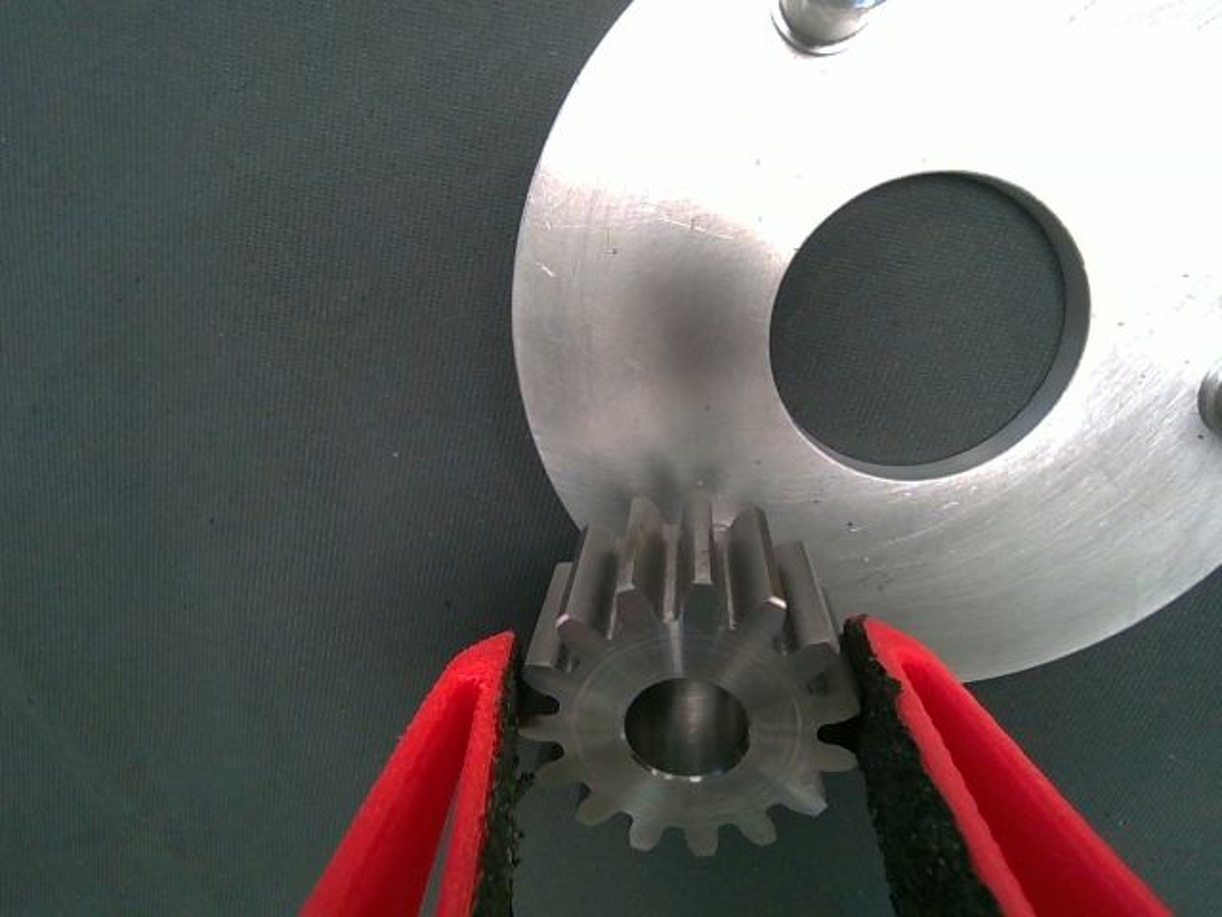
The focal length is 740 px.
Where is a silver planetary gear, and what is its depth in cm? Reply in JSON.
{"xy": [684, 650], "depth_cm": 8.6}
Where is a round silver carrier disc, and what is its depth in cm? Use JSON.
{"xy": [707, 142], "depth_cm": 11.1}
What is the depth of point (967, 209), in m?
0.116
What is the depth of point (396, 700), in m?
0.162
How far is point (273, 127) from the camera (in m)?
0.123
